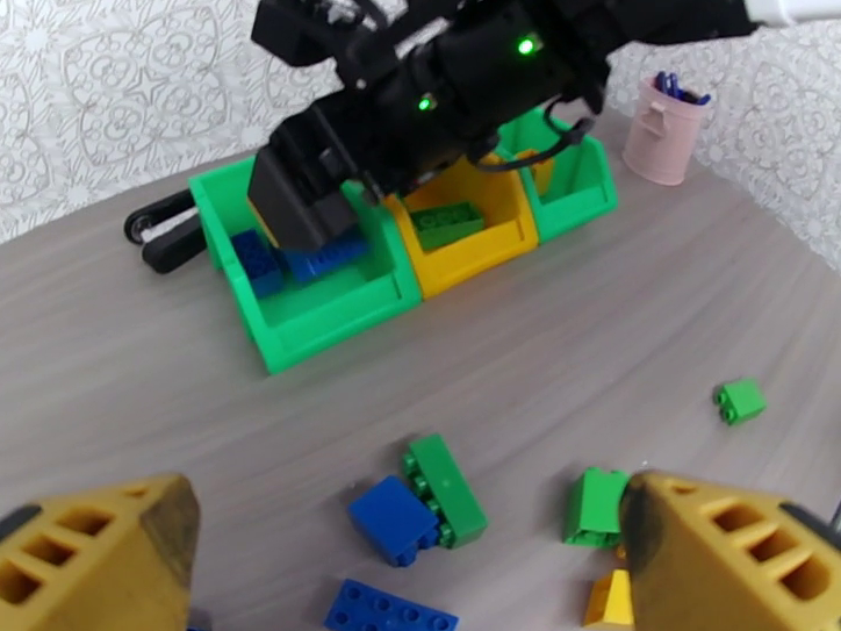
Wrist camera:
Operator: For moving the short green brick at pixel (739, 399) to the blue brick at pixel (394, 520), state the direction in the image: up or down.
Robot: down
Operator: In this photo, is the short green brick at pixel (739, 399) on the right or the left side of the gripper?
Robot: right
Operator: Toward the blue brick at pixel (394, 520): must the short green brick at pixel (739, 399) shift left or right in the frame?
Robot: left
